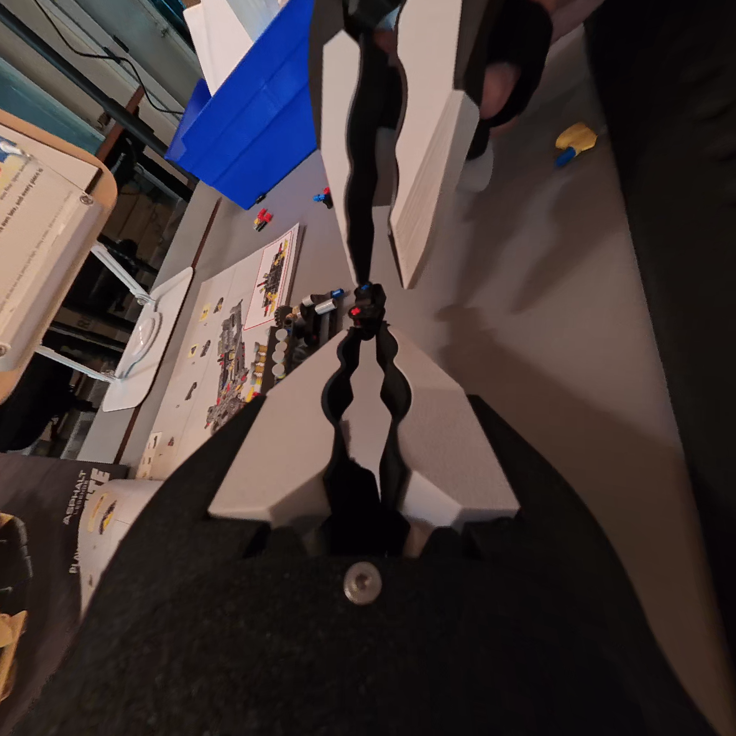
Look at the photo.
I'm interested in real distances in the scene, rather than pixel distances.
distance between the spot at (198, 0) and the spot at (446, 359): 467.5cm.
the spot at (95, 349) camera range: 160.6cm.
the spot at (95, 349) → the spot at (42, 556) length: 176.2cm.
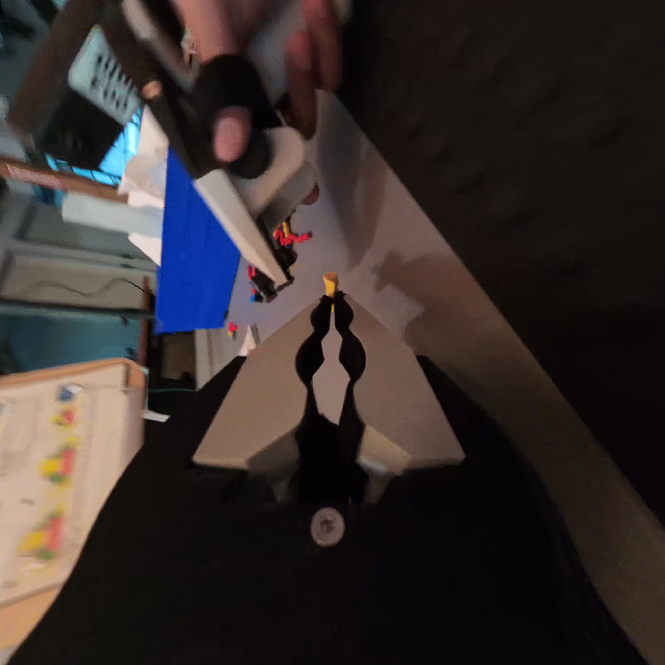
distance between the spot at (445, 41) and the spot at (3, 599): 62.3cm.
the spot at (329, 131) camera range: 21.8cm.
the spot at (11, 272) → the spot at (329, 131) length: 560.3cm.
